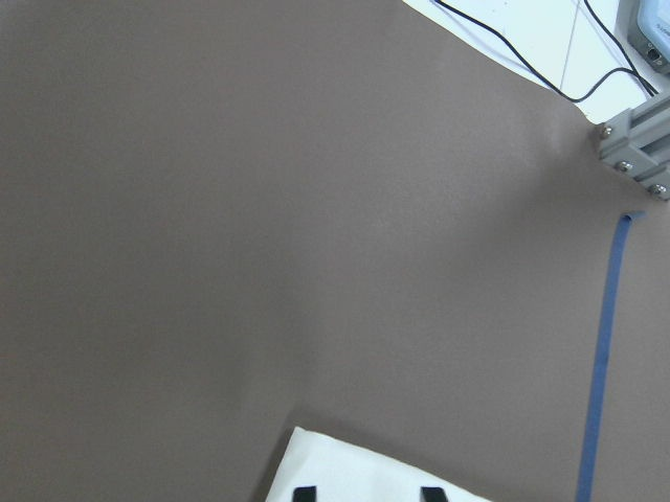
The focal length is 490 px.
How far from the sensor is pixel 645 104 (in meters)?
0.311

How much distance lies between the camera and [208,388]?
206mm

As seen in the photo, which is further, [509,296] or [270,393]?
[509,296]

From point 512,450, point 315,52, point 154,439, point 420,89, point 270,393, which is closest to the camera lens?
point 154,439

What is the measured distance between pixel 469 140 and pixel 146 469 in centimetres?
24.7

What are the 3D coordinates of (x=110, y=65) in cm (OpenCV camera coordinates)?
(-10.7, -9.0, 23.2)

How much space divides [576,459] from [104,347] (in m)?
0.246

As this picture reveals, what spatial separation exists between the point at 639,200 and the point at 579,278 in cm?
9.0

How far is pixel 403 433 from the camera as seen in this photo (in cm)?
23.2

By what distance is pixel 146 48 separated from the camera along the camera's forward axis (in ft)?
0.790

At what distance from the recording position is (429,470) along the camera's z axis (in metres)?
0.231

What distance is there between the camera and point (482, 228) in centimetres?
28.6

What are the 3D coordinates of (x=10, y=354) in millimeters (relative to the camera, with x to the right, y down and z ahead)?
(-123, 38, 184)

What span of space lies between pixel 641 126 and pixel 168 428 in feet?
1.057

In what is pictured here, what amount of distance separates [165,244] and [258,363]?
6.7 cm

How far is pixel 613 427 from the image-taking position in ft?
0.919

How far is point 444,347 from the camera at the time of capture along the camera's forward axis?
0.254 m

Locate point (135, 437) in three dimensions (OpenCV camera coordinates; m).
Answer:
(-0.079, 0.072, 0.191)

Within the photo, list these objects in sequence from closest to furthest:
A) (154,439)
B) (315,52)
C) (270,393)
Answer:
(154,439), (270,393), (315,52)

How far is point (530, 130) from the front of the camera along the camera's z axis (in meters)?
0.324

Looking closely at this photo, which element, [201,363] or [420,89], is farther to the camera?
[420,89]

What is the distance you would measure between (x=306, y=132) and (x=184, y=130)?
2.47 inches

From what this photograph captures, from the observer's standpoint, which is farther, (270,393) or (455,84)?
(455,84)
